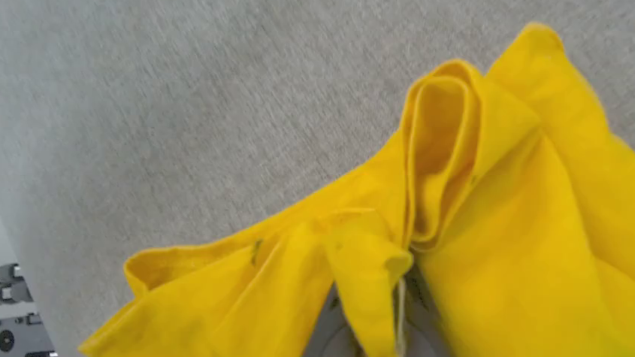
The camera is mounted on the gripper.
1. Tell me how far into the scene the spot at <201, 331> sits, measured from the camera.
Somewhere near 4.7 inches.
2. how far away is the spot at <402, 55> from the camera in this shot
That's 4.9 inches.
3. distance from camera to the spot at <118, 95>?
Depth: 6.6 inches.
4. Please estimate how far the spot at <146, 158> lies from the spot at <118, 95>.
Looks like 1.2 inches.
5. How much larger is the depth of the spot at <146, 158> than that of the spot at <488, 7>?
Around 1.5 inches, I think.
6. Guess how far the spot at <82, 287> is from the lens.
Roughly 6.4 inches from the viewpoint.
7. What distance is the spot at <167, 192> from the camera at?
Depth: 6.0 inches.
